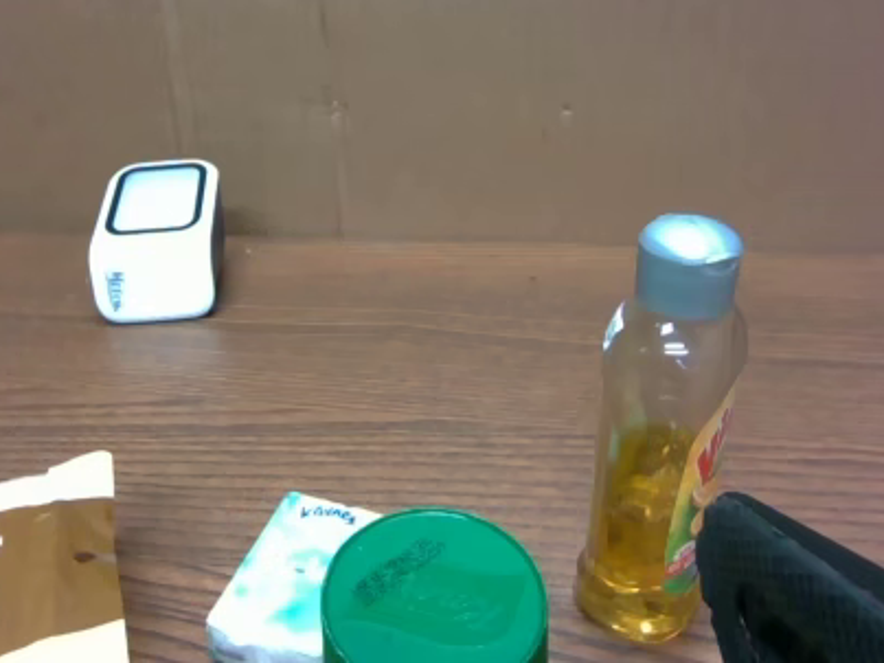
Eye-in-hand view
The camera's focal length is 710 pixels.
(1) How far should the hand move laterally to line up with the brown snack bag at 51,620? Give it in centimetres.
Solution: 9.9 cm left
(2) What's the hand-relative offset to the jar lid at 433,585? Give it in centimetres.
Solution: 2.1 cm right / 10.1 cm down / 7.9 cm forward
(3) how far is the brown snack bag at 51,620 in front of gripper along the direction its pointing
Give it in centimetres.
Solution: 8.5 cm
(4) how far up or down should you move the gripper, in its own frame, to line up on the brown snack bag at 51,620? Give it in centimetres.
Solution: 12.6 cm down
